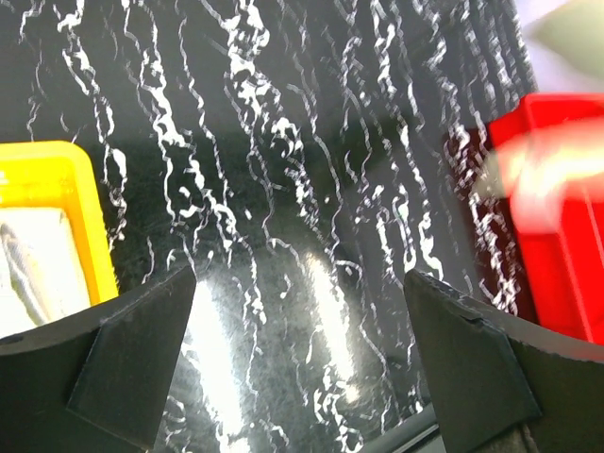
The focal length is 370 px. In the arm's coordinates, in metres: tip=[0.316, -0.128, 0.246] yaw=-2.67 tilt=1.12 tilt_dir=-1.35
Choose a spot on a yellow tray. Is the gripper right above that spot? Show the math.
Yellow tray: at (42, 174)
Where the gripper would land: (187, 290)
Gap right in the image ≈ -0.125 m
Gap up in the image ≈ 0.086 m
Image right, in the arm's axes = (cos(yaw), sin(yaw)) = (cos(-2.67), sin(-2.67)) = (-0.891, -0.454)
Image up, in the arm's axes = (-sin(yaw), cos(yaw)) = (0.454, -0.891)
Move = gap right * image right + gap up * image up = -0.125 * (-0.891, -0.454) + 0.086 * (0.454, -0.891) = (0.150, -0.020) m
New position = tip + move = (0.316, -0.128) + (0.150, -0.020) = (0.466, -0.148) m
Length of the move = sqrt(0.150^2 + (-0.020)^2) = 0.151 m
Lined up (within 0.02 m)? 0.151 >= 0.02, so no
